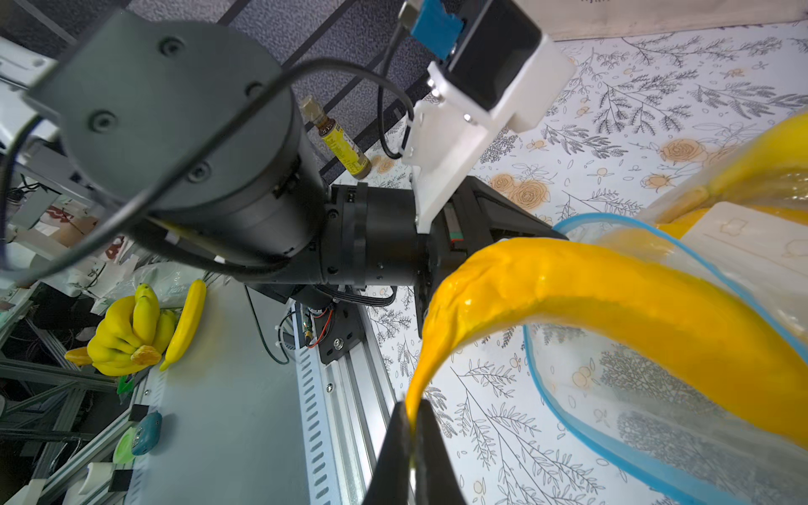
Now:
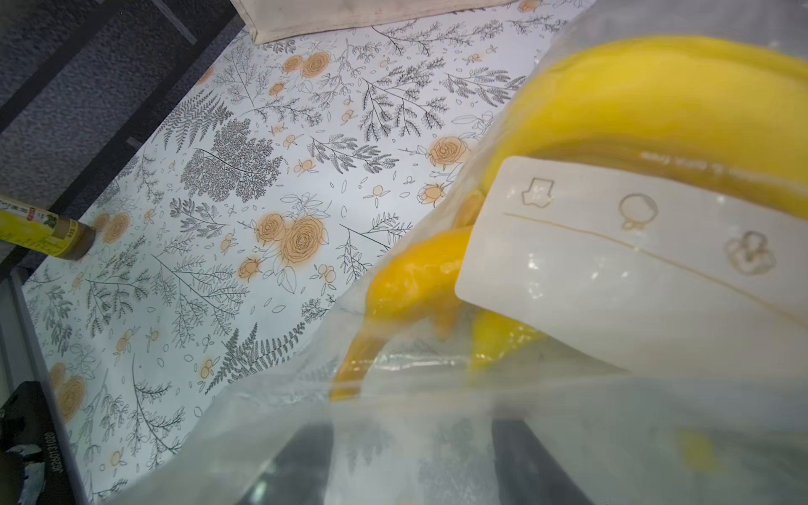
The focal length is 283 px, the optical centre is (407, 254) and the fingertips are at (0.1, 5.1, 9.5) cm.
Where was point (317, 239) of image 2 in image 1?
[540, 197]
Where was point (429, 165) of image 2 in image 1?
[658, 159]
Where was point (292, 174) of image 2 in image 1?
[524, 149]
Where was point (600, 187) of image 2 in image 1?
out of view
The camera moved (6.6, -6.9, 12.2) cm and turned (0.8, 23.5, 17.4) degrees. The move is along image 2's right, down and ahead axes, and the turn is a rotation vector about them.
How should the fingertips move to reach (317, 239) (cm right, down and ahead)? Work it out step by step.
Same point in image 1: (540, 197)
Lens distortion: small
With the camera's turn undone = (540, 197) rotated by (-0.8, -23.5, -17.4) degrees = (397, 188)
Shift in x = 397 − 317 = 80 px
Pixels from centre = 397 − 407 = -10 px
Depth = (focal length × move right − pixels from centre × move ahead) / shift = (283 × 6.6 − (-10) × 12.2) / 80 = (1867.8 − (-122)) / 80 = 1989.8 / 80 = 24.9 cm
Right of the camera = (x − centre x) × depth / focal length = (317 − 407) × 24.9 / 283 = -7.9 cm
Down from the camera = (y − centre y) × depth / focal length = (239 − 254) × 24.9 / 283 = -1.3 cm
Offset = (right, down, depth) − fingertips = (-7.9, -1.3, 24.9) − (0.1, 5.1, 9.5) = (-8.0, -6.4, 15.4) cm
Would the fingertips close on that exact spot? no
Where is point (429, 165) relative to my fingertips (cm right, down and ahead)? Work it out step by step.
Same point in image 1: (658, 159)
Lens distortion: small, but non-square pixels can throw off triangulation
Depth ≈ 23.9 cm
Right of the camera ≈ 1.8 cm
Down from the camera ≈ -7.0 cm
Offset = (right, down, depth) − fingertips = (1.8, -7.0, 23.9) − (0.1, 5.1, 9.5) = (1.7, -12.1, 14.4) cm
Would the fingertips close on that exact spot? no
